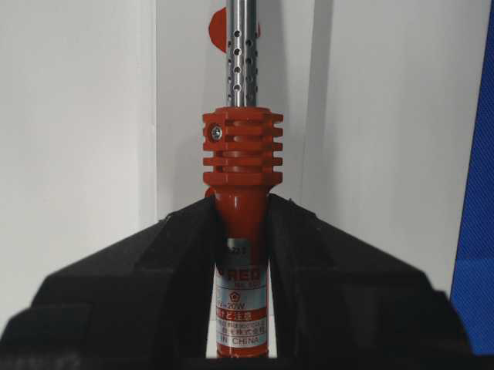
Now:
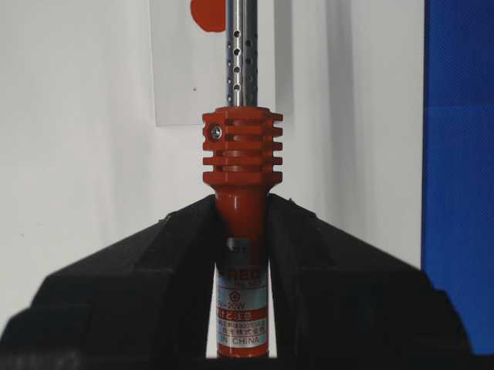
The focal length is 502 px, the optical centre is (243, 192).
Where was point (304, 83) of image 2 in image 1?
hidden
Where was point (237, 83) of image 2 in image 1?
moved
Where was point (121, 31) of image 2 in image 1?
[122, 194]
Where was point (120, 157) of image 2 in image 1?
hidden
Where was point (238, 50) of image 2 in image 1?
moved
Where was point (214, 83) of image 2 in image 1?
hidden
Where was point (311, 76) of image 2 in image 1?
hidden
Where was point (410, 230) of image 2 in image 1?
out of view
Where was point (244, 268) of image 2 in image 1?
moved
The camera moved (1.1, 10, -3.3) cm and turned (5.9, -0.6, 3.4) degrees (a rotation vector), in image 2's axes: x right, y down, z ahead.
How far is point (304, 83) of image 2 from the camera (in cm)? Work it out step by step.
Same point in image 1: hidden, so can't triangulate
Depth by eye ≈ 25.4 cm
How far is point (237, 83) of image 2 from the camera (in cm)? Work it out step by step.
Same point in image 1: it moved, so can't triangulate
Depth by eye ≈ 15.2 cm
